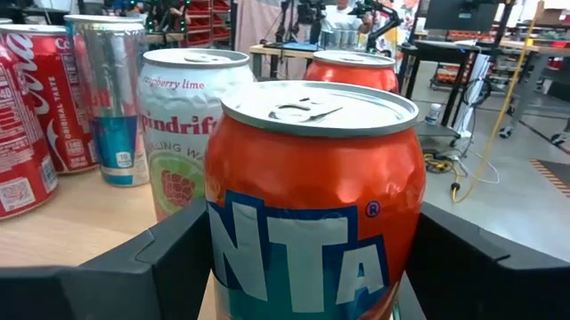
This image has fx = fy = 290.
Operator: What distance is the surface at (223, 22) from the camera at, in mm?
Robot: 5958
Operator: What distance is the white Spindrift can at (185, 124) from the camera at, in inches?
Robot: 5.4
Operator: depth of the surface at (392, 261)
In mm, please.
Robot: 72
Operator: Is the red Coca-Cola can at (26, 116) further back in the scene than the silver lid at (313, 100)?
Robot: Yes
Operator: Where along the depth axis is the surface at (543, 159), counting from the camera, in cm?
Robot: 271.7
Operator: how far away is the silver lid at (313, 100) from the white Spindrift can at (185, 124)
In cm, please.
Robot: 8.0
